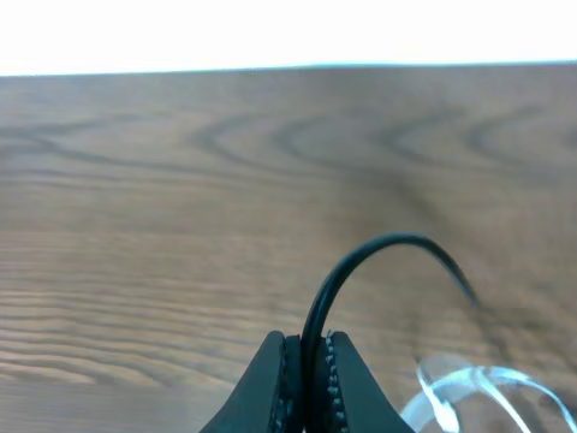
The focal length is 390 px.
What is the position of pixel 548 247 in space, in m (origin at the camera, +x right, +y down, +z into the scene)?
(0.242, 0.028, 0.348)

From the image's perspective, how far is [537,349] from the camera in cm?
31.9

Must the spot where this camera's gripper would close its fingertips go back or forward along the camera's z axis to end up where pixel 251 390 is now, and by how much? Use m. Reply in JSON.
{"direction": "back", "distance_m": 0.029}

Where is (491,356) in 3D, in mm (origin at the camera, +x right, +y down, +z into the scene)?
(173, 119, 322)

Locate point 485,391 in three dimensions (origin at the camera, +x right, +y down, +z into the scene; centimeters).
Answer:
(16.3, 14.5, 31.3)

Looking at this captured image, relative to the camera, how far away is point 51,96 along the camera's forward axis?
0.489m

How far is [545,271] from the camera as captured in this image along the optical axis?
340mm

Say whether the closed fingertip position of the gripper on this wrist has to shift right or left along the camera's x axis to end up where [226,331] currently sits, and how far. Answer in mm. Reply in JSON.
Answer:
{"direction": "left", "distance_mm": 60}

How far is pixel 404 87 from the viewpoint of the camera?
43.1 cm

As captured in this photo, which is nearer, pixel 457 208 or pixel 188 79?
pixel 457 208

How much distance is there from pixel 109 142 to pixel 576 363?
0.509 metres

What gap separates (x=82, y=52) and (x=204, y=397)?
0.408m

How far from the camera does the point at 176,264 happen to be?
0.390 meters

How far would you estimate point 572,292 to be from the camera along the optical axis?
330 millimetres

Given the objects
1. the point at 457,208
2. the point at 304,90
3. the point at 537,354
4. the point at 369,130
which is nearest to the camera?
the point at 537,354

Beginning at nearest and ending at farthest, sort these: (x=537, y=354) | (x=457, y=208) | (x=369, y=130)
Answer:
1. (x=537, y=354)
2. (x=457, y=208)
3. (x=369, y=130)

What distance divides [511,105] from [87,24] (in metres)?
0.465

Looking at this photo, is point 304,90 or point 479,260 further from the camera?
point 304,90

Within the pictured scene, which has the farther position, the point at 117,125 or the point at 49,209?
the point at 117,125

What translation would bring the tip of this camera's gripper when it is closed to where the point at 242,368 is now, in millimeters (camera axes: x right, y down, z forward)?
(-45, 100, 250)

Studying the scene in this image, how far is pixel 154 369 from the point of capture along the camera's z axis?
0.355m

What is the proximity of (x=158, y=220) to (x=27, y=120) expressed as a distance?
0.740 ft

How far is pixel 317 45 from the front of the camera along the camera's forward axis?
43.1cm

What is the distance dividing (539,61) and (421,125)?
0.160 metres

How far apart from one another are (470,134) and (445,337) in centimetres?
21.0

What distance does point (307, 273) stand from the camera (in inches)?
14.52

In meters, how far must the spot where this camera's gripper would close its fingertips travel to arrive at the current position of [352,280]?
0.273
